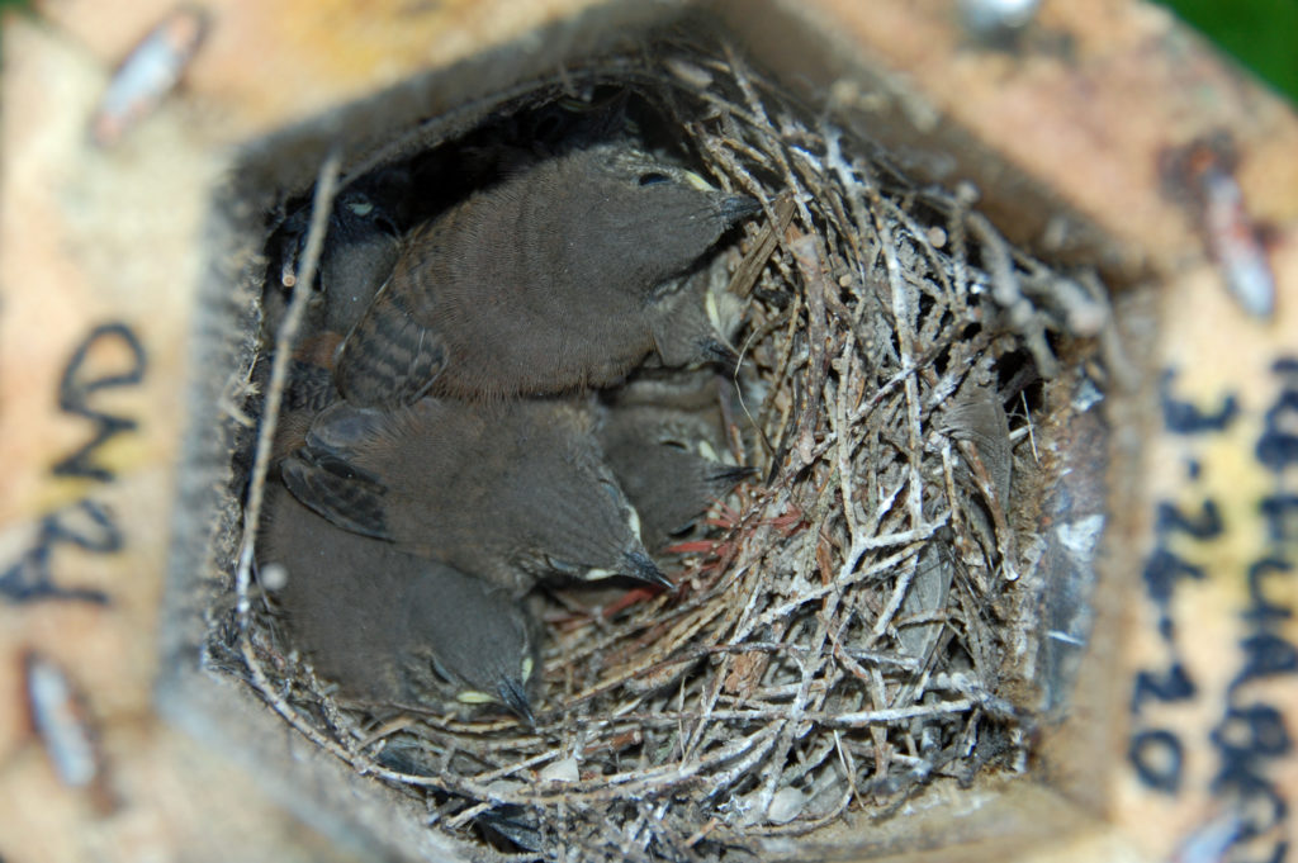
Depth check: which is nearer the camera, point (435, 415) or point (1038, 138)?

point (1038, 138)

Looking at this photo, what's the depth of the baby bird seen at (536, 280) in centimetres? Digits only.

19.7

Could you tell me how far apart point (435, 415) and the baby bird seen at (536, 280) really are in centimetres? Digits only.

2.5

